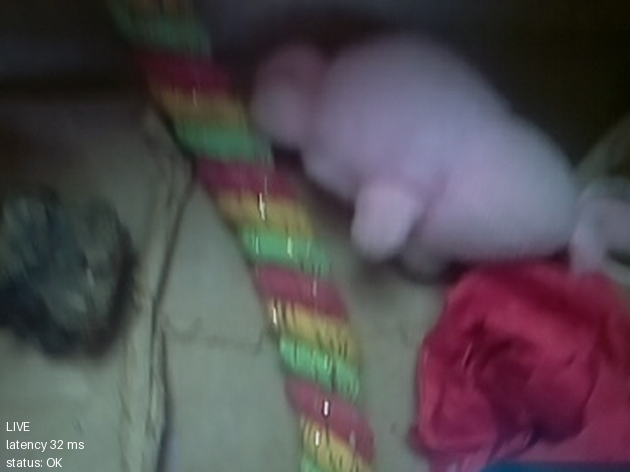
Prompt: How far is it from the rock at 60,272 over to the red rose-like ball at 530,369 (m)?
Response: 0.096

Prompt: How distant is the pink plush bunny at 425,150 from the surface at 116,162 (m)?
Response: 0.074

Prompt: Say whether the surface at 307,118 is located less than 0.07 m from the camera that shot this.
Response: no

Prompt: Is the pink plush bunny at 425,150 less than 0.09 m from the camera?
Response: no

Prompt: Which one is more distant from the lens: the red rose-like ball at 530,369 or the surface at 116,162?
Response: surface at 116,162

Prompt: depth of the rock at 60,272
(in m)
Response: 0.113

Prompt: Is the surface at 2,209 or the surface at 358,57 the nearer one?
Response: surface at 2,209

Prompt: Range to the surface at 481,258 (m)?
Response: 0.140

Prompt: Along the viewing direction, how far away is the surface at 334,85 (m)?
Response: 0.146

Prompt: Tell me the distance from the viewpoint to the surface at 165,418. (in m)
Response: 0.133

